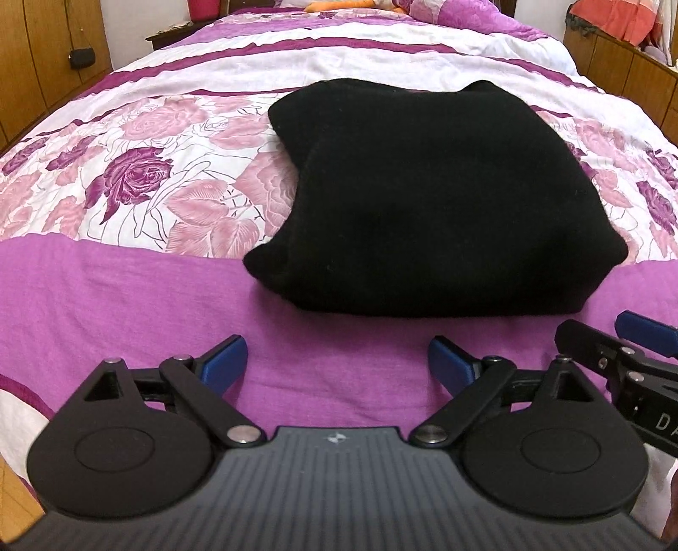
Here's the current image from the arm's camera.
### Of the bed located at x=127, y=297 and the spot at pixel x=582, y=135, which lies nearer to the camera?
The nearer one is the bed located at x=127, y=297.

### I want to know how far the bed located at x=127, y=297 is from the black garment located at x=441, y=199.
~0.179 metres

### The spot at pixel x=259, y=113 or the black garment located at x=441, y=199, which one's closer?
The black garment located at x=441, y=199 is nearer the lens.

